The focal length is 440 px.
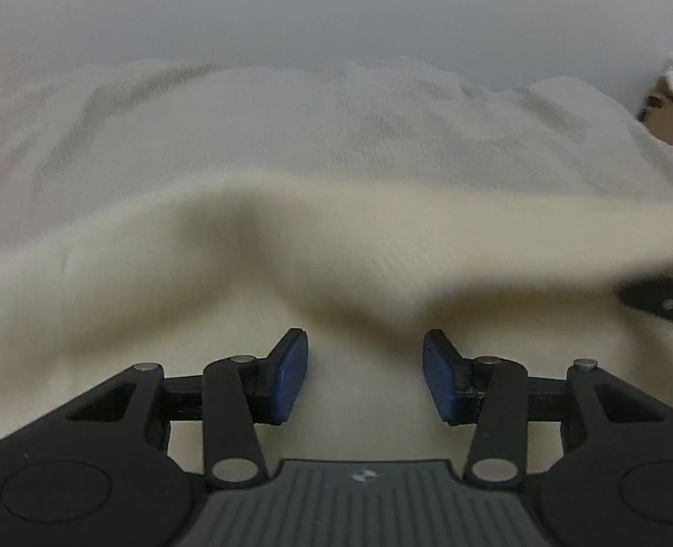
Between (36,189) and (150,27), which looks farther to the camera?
(150,27)

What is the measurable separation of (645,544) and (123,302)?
0.568 ft

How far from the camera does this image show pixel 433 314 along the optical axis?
0.150 m

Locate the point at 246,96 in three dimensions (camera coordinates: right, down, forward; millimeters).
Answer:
(-82, -155, 366)

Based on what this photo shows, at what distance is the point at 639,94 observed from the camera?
0.737 meters

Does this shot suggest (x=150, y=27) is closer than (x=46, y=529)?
No

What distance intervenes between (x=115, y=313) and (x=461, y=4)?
778 mm

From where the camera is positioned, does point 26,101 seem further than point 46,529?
Yes

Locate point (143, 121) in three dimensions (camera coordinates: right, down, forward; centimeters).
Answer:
(-16.2, -12.2, 32.8)

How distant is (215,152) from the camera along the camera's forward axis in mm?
295

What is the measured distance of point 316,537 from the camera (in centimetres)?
5.1

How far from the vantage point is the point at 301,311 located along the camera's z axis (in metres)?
0.174

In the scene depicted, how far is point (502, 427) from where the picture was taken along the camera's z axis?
0.074m

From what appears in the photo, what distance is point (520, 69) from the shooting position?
2.437ft

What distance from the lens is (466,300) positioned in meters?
0.147

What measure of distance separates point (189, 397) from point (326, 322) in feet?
0.263

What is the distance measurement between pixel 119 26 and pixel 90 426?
3.096 feet
